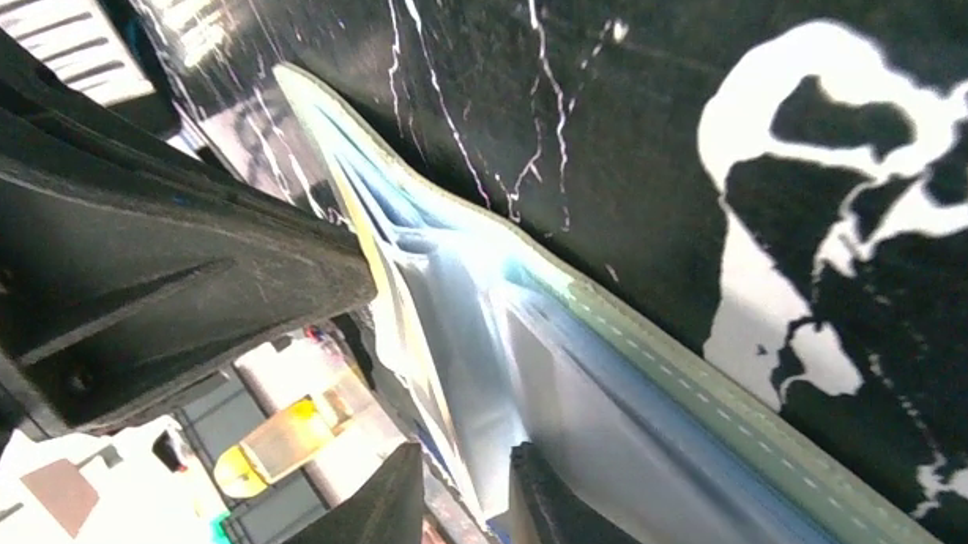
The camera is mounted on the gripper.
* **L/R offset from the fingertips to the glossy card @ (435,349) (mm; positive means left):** 5
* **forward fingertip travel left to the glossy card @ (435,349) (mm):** 11
